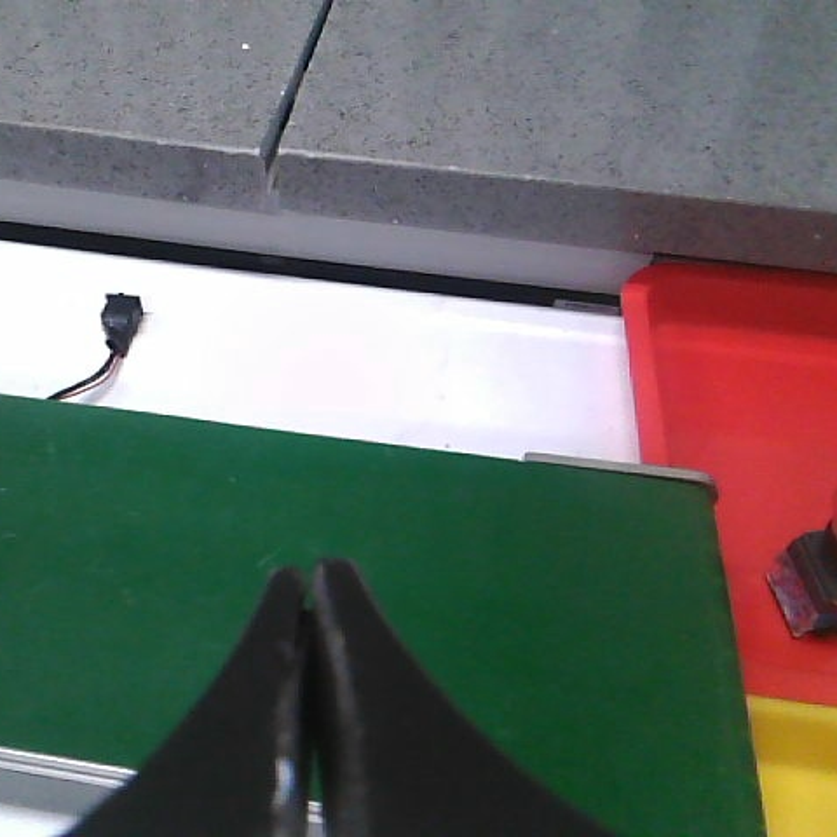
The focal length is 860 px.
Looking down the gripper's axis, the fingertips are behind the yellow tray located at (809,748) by 0.175m.
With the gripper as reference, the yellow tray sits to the right.
